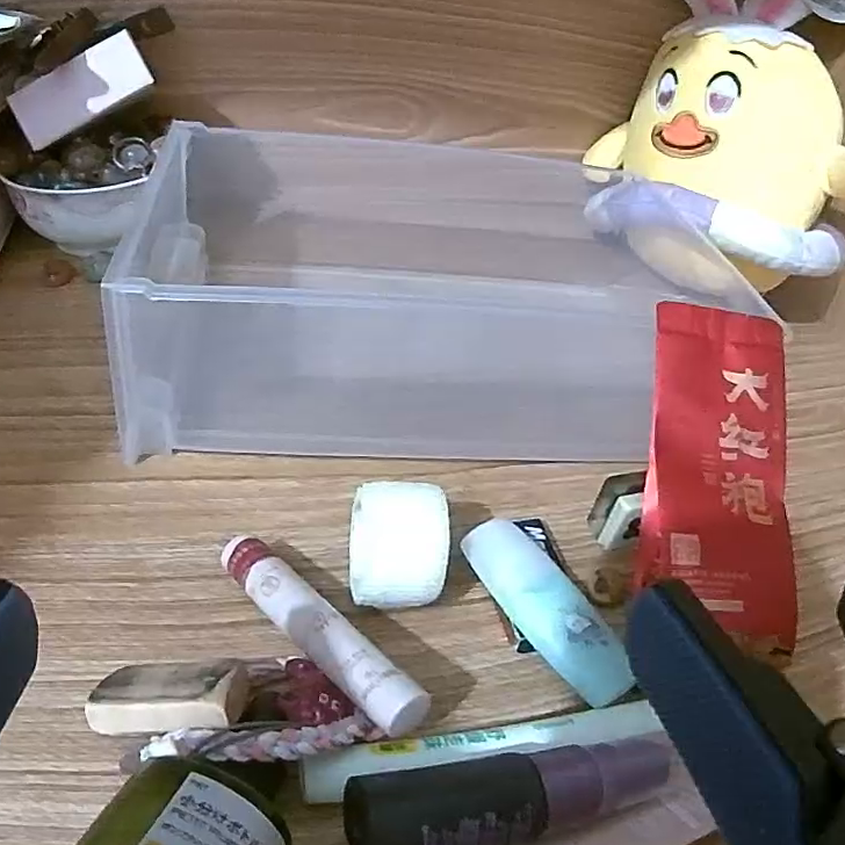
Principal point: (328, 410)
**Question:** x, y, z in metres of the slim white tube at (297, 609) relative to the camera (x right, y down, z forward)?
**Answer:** (-0.010, 0.064, 0.193)

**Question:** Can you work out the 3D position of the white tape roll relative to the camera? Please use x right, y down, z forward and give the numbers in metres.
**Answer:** (0.018, 0.050, 0.201)

